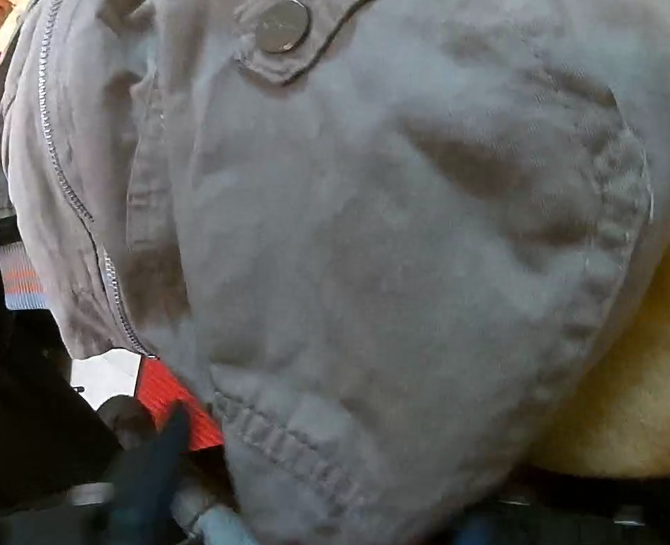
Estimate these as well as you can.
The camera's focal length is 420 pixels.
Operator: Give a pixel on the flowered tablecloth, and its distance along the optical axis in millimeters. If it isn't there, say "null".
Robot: null
Operator: Quick one: depth of the point at (383, 384)? Measure in millimeters.
Robot: Depth: 78 millimeters.
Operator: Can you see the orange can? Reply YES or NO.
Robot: NO
